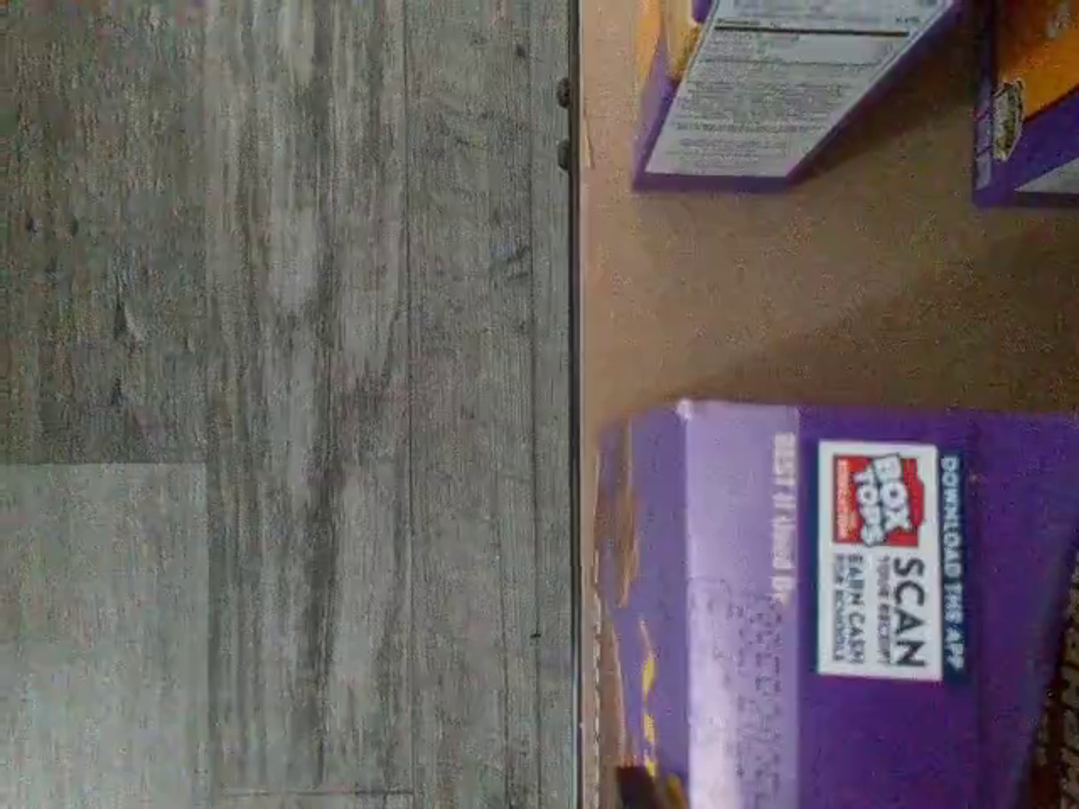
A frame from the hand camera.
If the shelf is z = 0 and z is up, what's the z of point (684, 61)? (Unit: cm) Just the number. 11.1
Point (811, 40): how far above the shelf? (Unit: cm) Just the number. 12.4
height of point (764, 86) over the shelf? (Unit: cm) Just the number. 9.8
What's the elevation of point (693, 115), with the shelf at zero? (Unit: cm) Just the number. 7.6
